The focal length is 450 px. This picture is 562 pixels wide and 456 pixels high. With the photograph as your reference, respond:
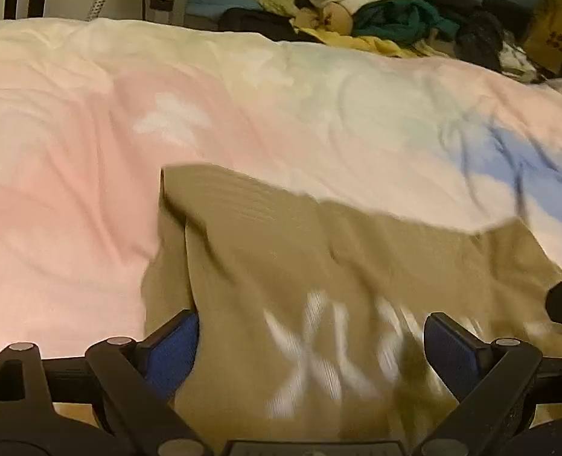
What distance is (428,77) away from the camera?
1.718ft

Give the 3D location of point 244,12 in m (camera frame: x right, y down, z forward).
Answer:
(-0.105, -0.563, 1.073)

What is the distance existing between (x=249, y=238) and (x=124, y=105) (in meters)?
0.214

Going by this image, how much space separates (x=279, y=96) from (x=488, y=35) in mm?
968

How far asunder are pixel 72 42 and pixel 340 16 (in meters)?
0.783

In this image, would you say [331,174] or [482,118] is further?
[482,118]

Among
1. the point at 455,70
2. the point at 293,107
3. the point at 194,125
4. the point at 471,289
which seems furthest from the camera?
the point at 455,70

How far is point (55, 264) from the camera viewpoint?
0.745 feet

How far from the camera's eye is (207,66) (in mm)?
428

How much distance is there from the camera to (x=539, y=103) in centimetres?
54.4

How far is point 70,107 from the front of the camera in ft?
1.113

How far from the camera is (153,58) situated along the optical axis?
408 mm

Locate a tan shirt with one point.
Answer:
(341, 274)

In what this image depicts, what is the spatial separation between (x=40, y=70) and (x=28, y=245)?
225mm

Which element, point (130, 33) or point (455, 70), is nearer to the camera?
point (130, 33)

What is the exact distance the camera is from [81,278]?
0.227 metres

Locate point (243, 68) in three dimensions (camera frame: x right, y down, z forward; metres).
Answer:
(-0.041, -0.167, 0.448)

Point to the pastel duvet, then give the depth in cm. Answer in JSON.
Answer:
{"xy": [40, 154], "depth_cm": 28.9}

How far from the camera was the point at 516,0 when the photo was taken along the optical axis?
4.631 ft
